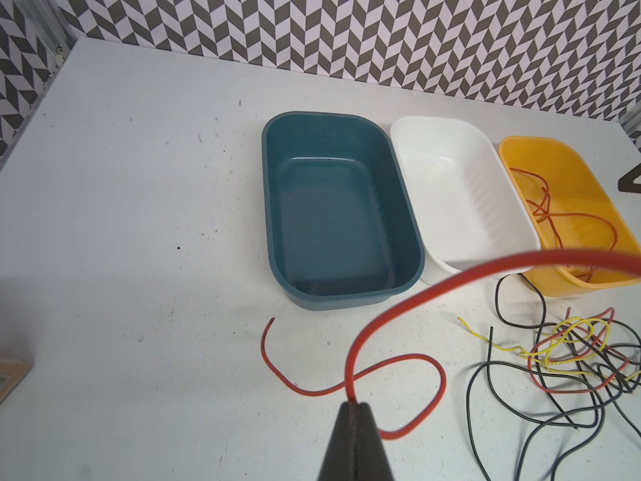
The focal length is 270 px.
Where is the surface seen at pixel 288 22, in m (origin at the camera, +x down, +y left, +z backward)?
(-0.344, 0.051, -0.487)

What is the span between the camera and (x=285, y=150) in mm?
396

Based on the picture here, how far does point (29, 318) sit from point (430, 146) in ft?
1.77

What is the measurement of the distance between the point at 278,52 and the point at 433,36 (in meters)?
0.29

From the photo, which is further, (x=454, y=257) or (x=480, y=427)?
(x=454, y=257)

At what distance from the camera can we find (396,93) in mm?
567

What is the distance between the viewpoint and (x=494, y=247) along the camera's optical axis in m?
0.37

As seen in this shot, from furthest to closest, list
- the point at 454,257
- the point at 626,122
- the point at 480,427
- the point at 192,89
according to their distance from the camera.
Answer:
1. the point at 626,122
2. the point at 192,89
3. the point at 454,257
4. the point at 480,427

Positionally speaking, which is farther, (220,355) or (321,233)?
(321,233)

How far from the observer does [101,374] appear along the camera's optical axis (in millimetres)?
257

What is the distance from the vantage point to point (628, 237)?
1.114 ft

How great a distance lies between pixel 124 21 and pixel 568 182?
2.501ft

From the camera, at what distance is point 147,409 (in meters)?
0.25

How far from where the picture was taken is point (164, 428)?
0.24 meters

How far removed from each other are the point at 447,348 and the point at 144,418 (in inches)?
12.38

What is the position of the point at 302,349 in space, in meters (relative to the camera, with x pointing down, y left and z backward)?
(0.111, 0.018, -0.287)

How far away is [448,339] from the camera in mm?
310
